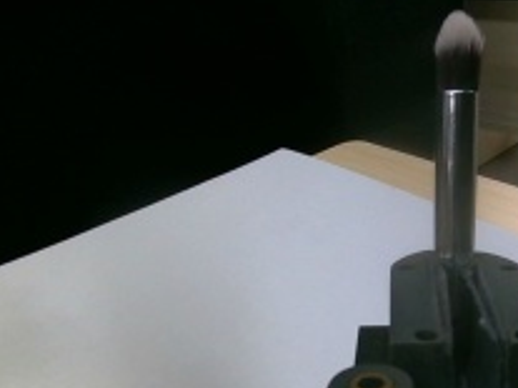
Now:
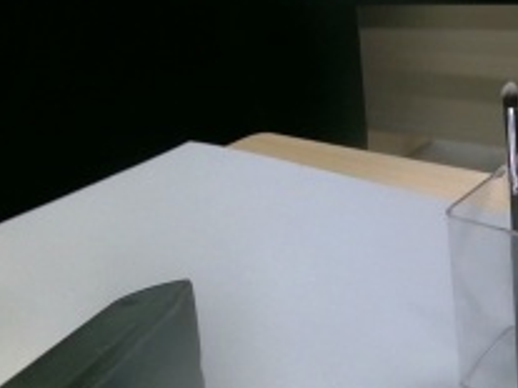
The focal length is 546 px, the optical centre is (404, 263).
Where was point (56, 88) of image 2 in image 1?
[162, 83]
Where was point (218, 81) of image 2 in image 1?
[317, 76]
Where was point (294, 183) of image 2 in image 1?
[382, 210]
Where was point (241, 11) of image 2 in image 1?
[345, 5]
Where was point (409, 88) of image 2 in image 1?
[511, 85]
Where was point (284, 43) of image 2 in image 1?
[385, 38]
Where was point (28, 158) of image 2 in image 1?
[132, 151]
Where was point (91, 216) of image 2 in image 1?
[177, 229]
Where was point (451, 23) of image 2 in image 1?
out of view
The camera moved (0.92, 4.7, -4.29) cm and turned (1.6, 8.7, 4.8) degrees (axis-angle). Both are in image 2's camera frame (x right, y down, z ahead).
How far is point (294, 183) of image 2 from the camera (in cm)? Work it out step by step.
Same point in image 1: (382, 210)
Lens distortion: small
Without the rotation = (382, 210) rotated by (-1.6, -8.7, -4.8) degrees = (294, 230)
Shift in y = 230 - 183 = 47 px
Pixels from centre = 230 - 263 = -33 px
Depth = (focal length * move down - pixels from centre * move ahead) / shift = (546 * 4.7 - (-33) * (-4.29)) / 47 = (2566.2 - 141.57) / 47 = 2424.63 / 47 = 51.6 cm
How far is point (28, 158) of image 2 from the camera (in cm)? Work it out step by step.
Same point in image 1: (132, 151)
Lens distortion: small
Without the rotation = (132, 151) rotated by (-1.6, -8.7, -4.8) degrees = (12, 186)
Shift in y = 186 - 158 = 28 px
Pixels from centre = 186 - 263 = -77 px
Depth = (focal length * move down - pixels from centre * move ahead) / shift = (546 * 4.7 - (-77) * (-4.29)) / 28 = (2566.2 - 330.33) / 28 = 2235.87 / 28 = 79.9 cm
